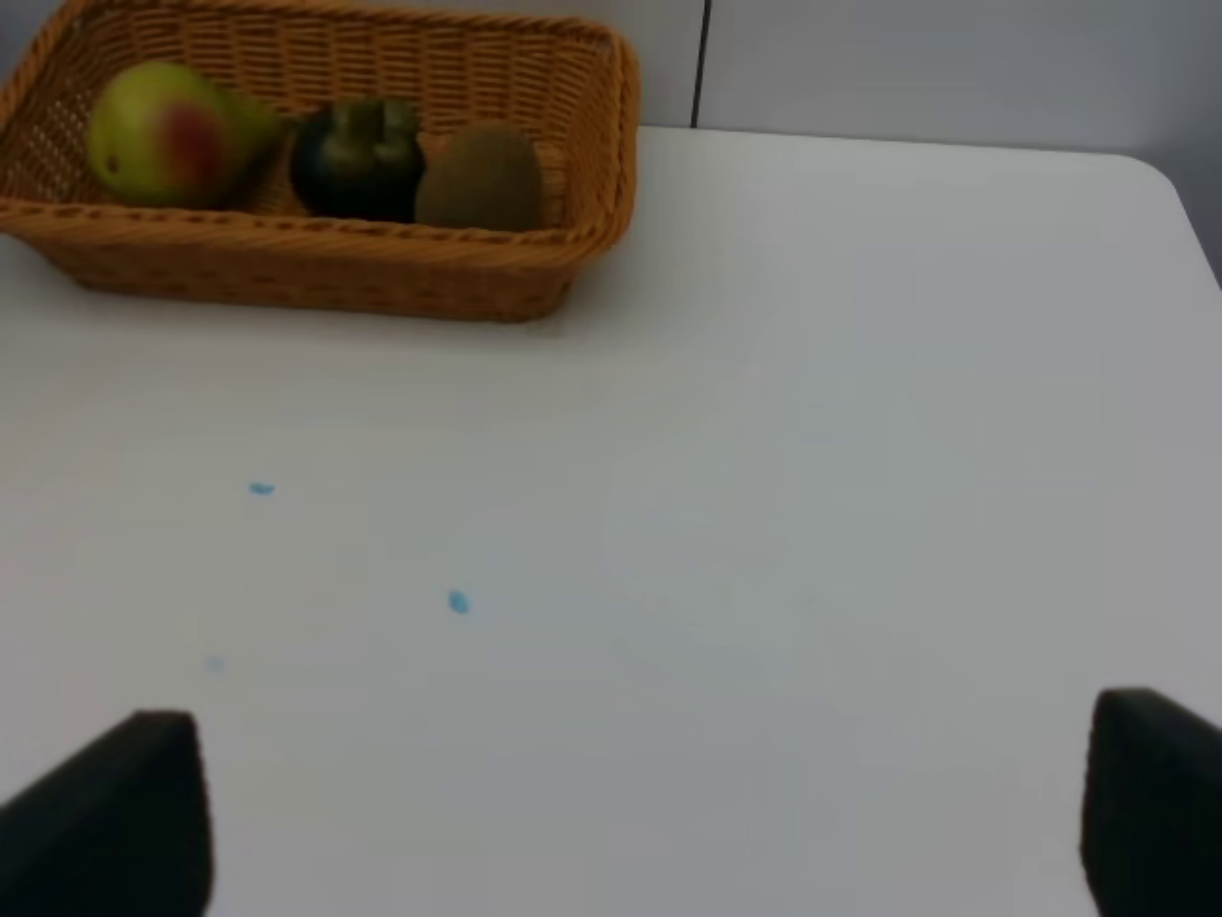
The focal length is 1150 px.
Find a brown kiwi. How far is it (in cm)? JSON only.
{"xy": [485, 182], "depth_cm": 55.4}
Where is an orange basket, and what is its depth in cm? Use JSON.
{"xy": [558, 77], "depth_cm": 65.2}
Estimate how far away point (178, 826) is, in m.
0.112
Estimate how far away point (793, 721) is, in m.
0.441
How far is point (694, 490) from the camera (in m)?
0.521
